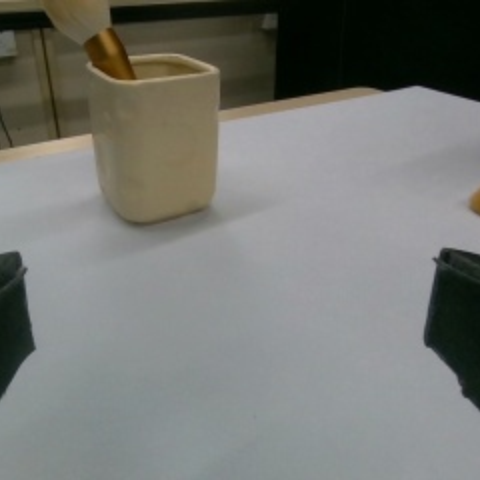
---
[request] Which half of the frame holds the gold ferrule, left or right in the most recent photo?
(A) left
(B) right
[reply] (A)
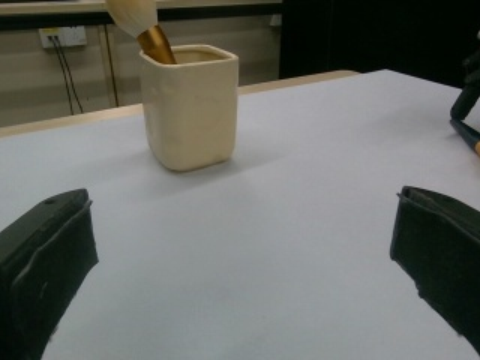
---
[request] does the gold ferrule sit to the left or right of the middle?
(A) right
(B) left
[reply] (B)
